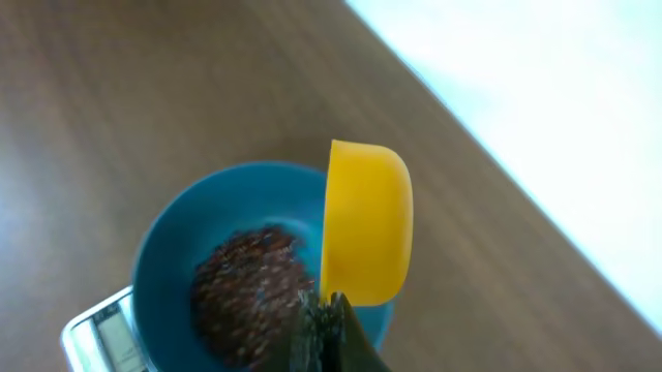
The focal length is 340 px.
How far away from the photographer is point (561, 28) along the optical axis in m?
0.320

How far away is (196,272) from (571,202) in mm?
406

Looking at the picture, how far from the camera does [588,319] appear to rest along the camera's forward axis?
0.360 metres

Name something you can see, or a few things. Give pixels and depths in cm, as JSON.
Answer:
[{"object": "bowl", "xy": [166, 248], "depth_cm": 23.7}, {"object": "scoop", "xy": [368, 223], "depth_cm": 10.7}]

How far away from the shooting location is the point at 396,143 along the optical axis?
42.7cm

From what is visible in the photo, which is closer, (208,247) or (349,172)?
(349,172)

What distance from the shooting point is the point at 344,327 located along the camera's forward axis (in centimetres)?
7.0

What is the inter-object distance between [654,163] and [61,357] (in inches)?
21.09

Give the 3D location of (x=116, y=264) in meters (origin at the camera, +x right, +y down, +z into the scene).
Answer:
(-0.192, 0.071, 0.303)

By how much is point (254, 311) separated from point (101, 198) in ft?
0.647

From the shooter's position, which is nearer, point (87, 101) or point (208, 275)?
point (208, 275)

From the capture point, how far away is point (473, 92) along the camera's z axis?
0.429 meters

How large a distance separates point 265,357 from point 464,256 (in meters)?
0.236

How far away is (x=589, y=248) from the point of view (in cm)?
39.0

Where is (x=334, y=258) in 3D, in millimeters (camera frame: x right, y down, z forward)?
(2, 23, 104)

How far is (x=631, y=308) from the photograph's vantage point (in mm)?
375

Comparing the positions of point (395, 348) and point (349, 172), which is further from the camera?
point (395, 348)

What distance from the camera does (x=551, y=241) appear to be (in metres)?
0.399
